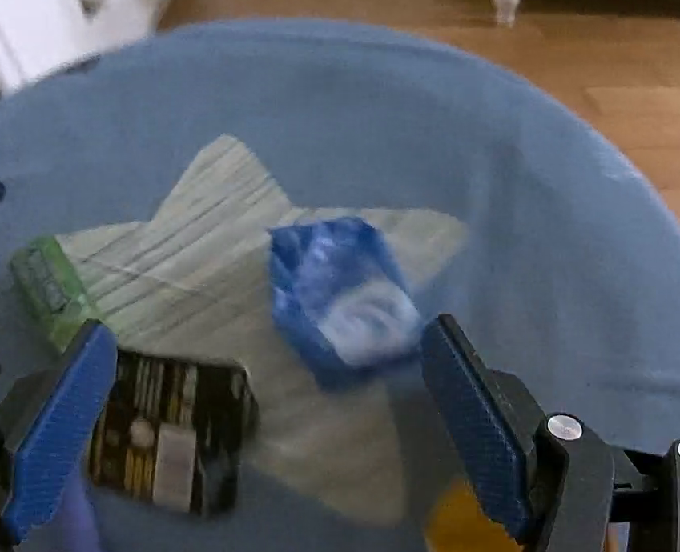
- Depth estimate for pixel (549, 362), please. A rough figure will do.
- 19 centimetres.
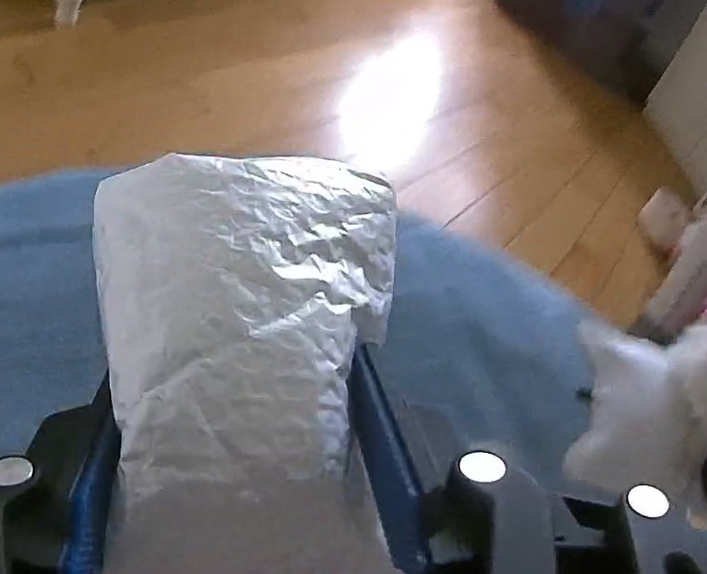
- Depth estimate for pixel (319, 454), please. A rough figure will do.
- 9 centimetres.
